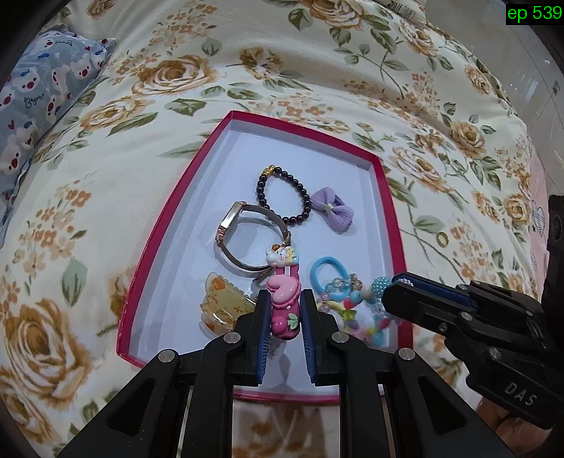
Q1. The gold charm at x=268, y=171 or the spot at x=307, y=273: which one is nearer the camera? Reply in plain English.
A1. Looks like the spot at x=307, y=273.

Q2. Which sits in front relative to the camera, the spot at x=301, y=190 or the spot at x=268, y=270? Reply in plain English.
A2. Pretty sure it's the spot at x=268, y=270.

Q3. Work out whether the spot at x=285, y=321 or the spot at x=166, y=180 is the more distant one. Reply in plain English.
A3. The spot at x=166, y=180 is the more distant one.

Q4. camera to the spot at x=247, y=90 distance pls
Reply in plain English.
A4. Maybe 34.9 centimetres.

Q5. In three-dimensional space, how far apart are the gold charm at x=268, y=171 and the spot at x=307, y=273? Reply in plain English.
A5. About 11.4 centimetres, straight-line.

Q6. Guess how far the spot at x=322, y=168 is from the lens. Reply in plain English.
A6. 25.9 centimetres.

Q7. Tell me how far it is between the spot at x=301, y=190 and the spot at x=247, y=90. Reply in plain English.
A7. 28.9 centimetres

